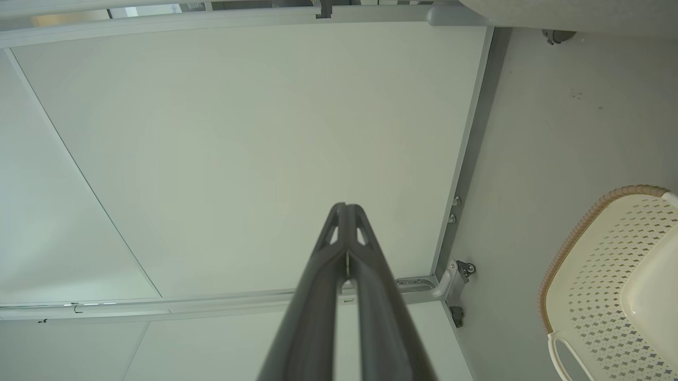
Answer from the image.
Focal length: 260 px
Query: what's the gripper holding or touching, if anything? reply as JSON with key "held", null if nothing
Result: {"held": null}
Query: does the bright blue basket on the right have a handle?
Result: It's cream, not blue; yes, it has one
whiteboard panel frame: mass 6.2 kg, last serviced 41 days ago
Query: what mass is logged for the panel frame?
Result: 6.2 kg
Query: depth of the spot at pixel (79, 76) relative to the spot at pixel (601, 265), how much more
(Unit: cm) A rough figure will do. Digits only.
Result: 24
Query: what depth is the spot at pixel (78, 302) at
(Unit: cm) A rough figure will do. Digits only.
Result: 105
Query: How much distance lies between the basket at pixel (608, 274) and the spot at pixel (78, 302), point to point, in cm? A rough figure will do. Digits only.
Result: 170
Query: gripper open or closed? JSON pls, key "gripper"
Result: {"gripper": "closed"}
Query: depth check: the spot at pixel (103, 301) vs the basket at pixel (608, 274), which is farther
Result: spot at pixel (103, 301)
